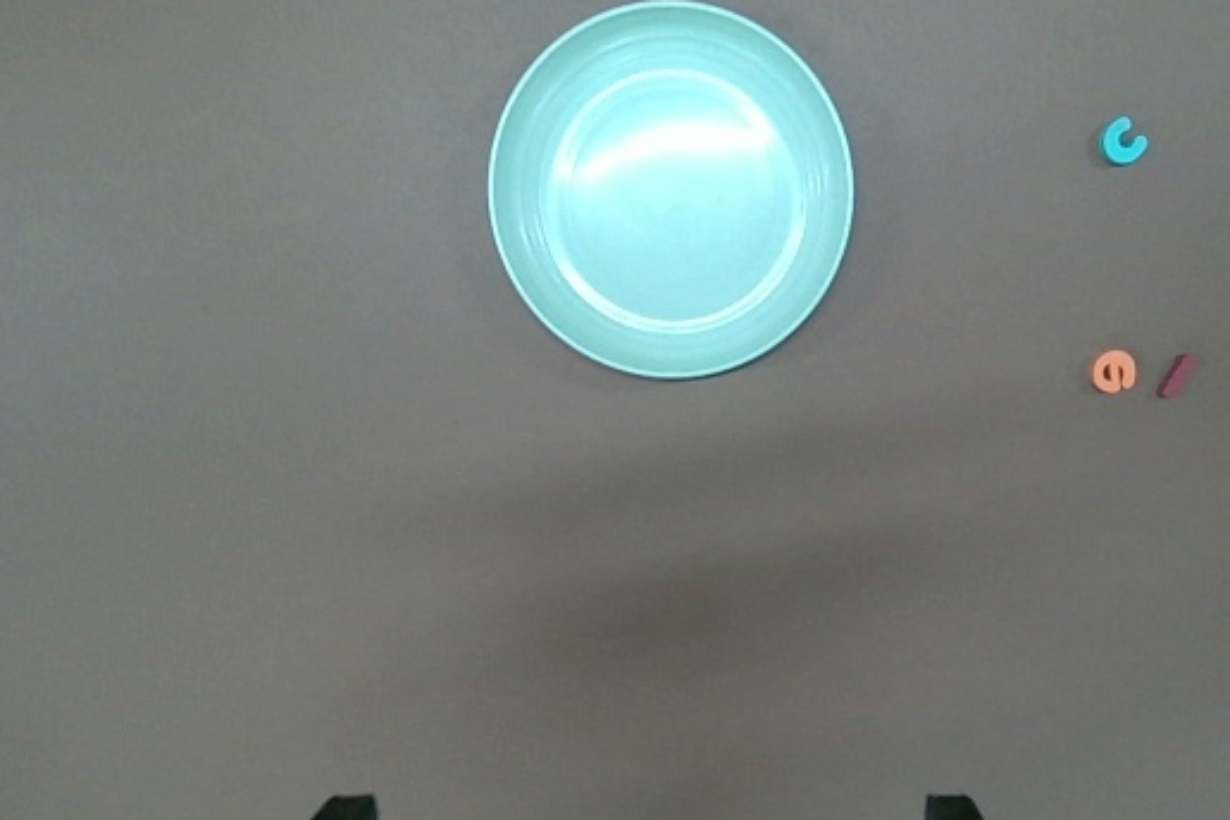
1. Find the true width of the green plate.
It's about 198 mm across.
